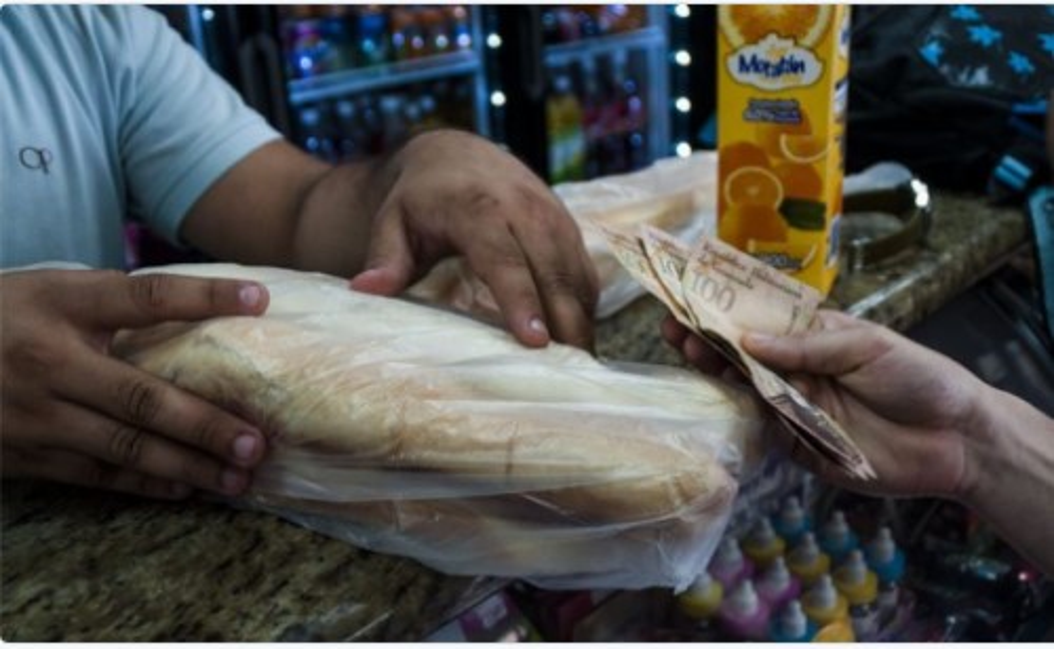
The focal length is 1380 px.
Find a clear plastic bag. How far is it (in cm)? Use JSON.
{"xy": [469, 437], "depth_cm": 74.2}
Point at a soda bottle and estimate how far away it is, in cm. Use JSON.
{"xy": [563, 131], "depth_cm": 246.7}
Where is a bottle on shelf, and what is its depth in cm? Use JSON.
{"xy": [631, 112], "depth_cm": 265.9}
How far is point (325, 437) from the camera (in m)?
0.76
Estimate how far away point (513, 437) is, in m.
0.74
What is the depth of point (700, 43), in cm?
221.8
